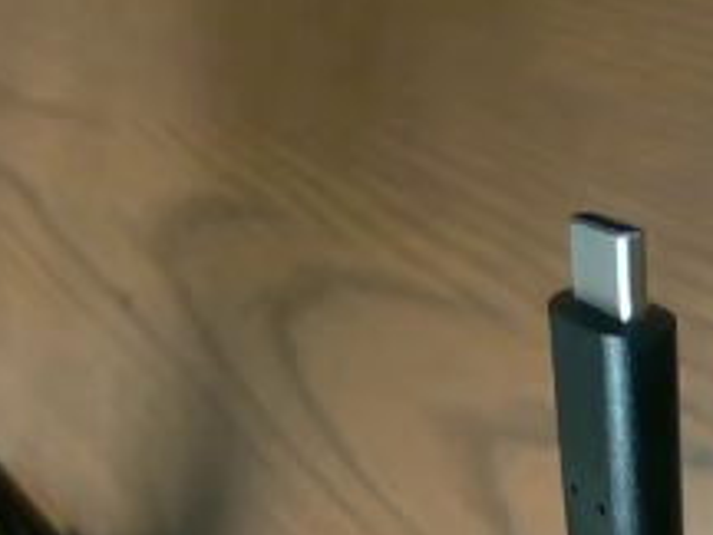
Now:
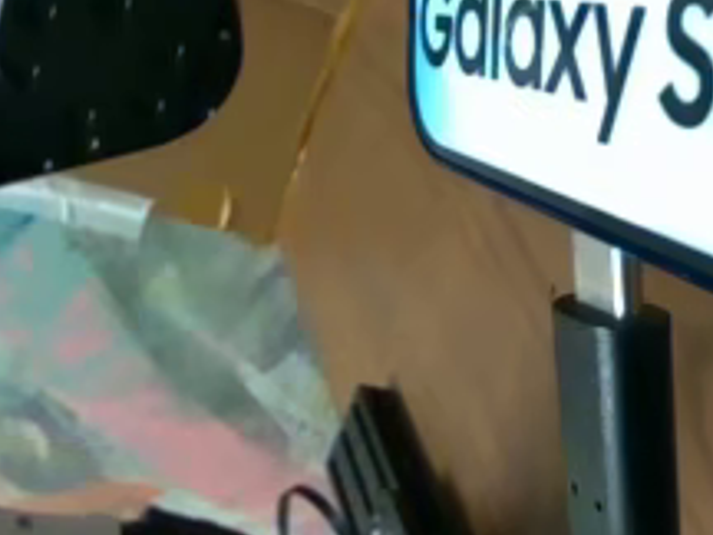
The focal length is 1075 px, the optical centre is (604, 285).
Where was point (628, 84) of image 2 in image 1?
moved
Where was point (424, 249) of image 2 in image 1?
out of view
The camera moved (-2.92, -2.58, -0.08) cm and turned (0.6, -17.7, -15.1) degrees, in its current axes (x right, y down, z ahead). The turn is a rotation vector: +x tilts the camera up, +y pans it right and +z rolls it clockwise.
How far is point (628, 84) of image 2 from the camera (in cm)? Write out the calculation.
In image 1: it moved, so can't triangulate
Depth by eye ≈ 7.1 cm
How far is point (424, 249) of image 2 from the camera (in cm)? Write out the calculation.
In image 1: out of view, so can't triangulate
Depth by eye ≈ 64.7 cm
